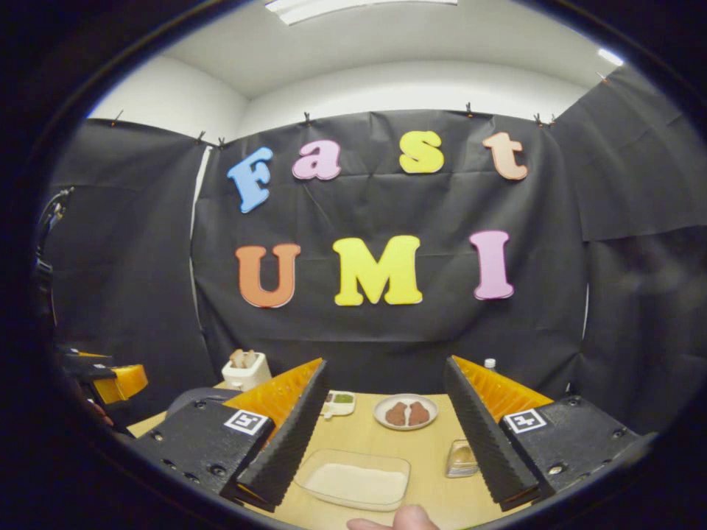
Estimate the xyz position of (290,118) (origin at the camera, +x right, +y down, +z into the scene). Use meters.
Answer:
(-0.497, -1.188, 1.367)

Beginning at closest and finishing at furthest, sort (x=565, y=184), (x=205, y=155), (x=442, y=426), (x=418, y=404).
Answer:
1. (x=442, y=426)
2. (x=418, y=404)
3. (x=565, y=184)
4. (x=205, y=155)

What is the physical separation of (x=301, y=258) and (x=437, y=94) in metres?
1.324

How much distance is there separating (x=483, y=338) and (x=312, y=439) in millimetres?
768

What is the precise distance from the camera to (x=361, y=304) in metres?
0.955

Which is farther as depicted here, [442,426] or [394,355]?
[394,355]

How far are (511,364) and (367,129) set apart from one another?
4.611 ft

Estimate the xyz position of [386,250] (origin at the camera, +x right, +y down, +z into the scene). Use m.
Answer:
(0.132, -0.067, 0.958)

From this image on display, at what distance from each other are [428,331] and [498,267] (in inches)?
16.26

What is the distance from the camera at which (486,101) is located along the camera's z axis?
0.904 m

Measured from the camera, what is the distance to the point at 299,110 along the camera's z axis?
1.369 metres

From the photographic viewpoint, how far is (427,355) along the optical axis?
2.857 feet

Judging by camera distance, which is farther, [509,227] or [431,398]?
[509,227]

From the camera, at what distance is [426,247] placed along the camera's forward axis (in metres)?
0.925

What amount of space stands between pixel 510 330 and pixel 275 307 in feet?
3.345

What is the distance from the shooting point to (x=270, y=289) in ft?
3.326

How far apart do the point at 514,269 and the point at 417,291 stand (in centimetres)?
42.6

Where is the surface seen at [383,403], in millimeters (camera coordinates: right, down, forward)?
(84, 531, 670)

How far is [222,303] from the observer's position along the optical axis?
100.8 cm

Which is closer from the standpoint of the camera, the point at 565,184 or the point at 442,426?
the point at 442,426

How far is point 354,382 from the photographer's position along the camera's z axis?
36.32 inches

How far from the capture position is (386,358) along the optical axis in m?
0.908

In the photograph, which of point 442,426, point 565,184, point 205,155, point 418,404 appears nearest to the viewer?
point 442,426
